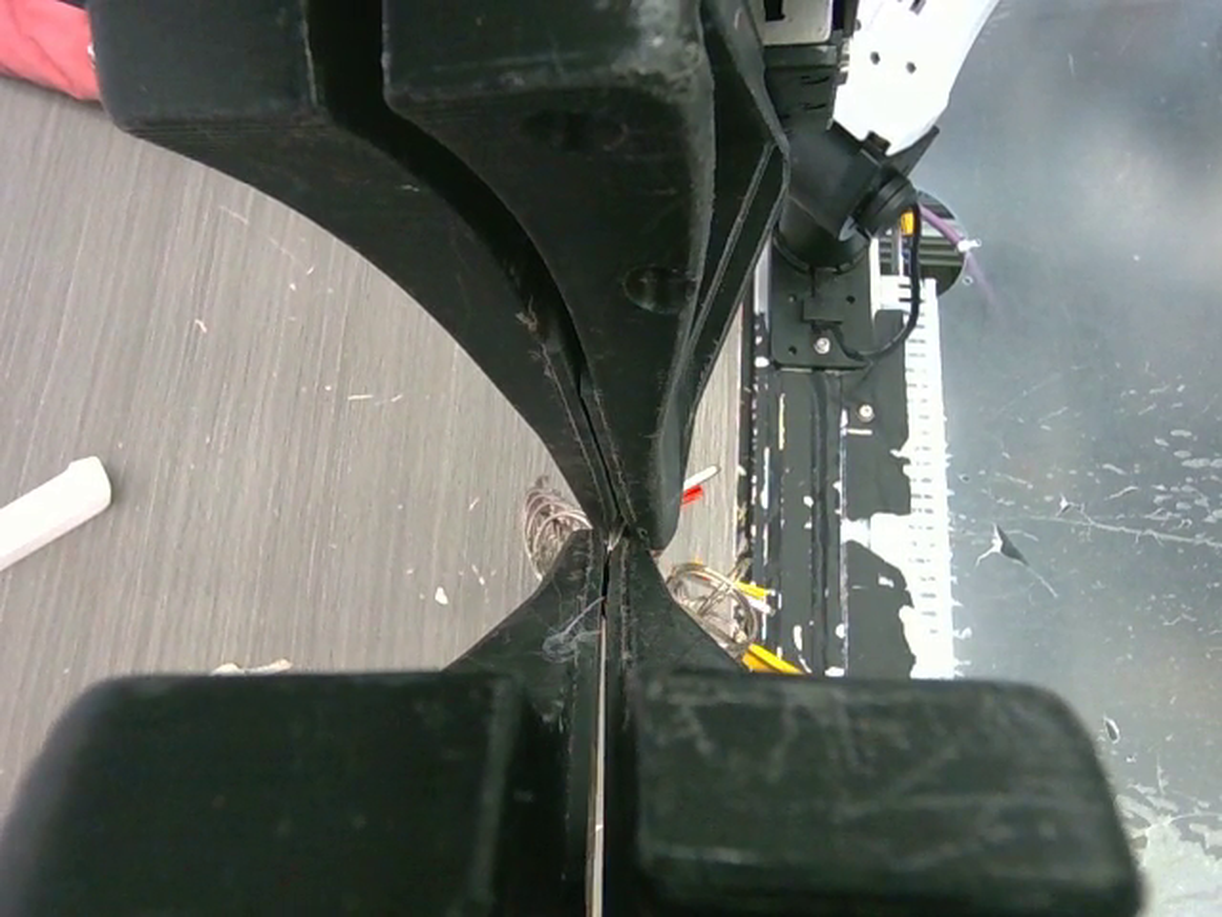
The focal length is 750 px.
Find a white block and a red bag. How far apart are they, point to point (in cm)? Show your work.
White block: at (69, 497), depth ≈ 49.1 cm
Red bag: at (44, 33), depth ≈ 56.9 cm
Difference across the image ≈ 36.0 cm
Depth difference = 56.9 − 49.1 = 7.8 cm
Distance = √(difference across the image² + depth difference²) = √(36.0² + 7.8²) = 36.8 cm
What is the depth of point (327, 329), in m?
0.538
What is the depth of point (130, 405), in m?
0.530
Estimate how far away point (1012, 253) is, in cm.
53.2
